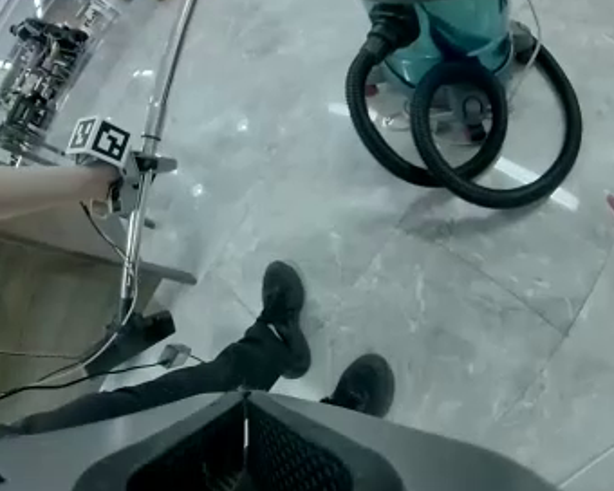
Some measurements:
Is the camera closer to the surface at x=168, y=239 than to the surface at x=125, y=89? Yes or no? yes
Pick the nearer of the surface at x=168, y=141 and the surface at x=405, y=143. the surface at x=405, y=143
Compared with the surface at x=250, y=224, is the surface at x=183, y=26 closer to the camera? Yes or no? yes
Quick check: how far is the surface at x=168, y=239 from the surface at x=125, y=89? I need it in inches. about 77.0 inches
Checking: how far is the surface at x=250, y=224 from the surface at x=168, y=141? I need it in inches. about 31.7 inches
